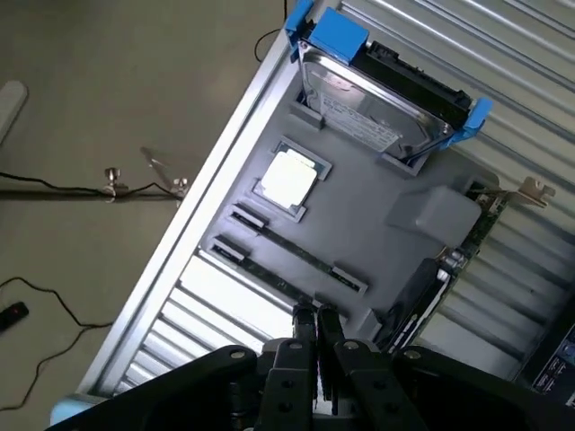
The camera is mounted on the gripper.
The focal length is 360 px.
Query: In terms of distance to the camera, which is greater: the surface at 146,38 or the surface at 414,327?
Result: The surface at 146,38
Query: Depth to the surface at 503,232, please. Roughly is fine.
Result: About 33 cm
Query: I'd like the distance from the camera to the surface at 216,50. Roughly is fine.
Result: About 123 cm
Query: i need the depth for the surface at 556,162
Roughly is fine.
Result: About 33 cm
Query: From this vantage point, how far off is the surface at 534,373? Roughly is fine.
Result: About 32 cm
